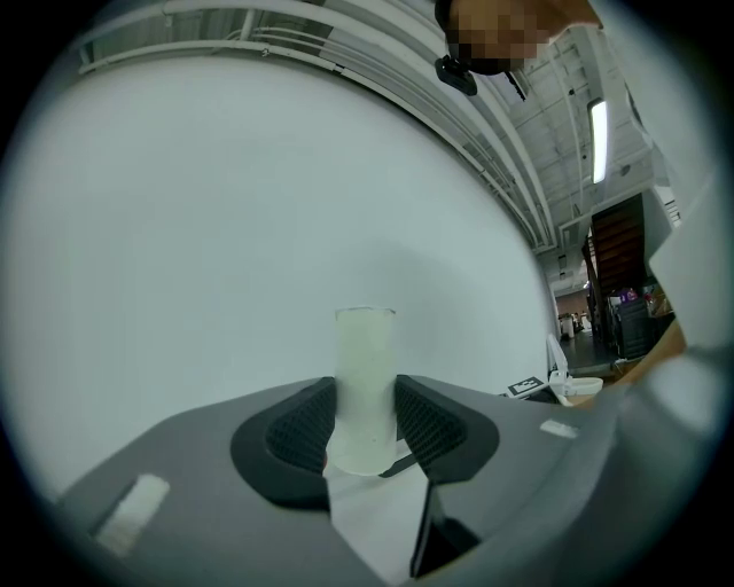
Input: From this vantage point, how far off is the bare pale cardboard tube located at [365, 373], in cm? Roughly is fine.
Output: I'd say 10cm.
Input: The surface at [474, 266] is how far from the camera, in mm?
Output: 679mm or so.
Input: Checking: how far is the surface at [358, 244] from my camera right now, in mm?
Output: It's roughly 385mm from the lens.
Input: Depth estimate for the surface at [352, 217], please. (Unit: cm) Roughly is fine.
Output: Approximately 40cm.
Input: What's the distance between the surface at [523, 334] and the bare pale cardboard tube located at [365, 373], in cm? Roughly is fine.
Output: Estimated: 134cm.
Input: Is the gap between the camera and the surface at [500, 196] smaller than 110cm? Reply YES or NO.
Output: NO
